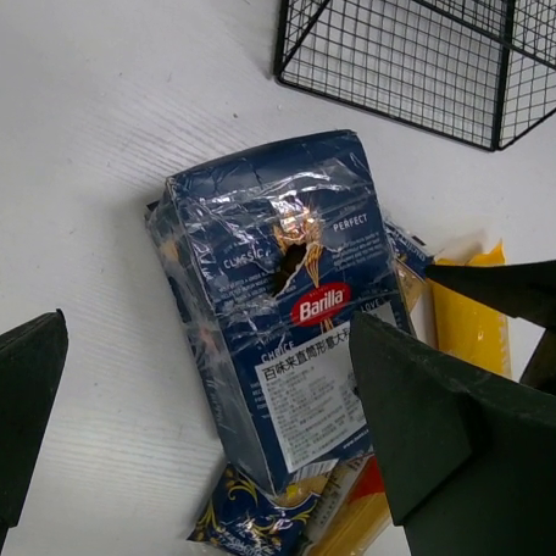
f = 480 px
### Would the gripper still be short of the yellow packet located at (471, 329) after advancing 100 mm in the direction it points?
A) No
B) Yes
B)

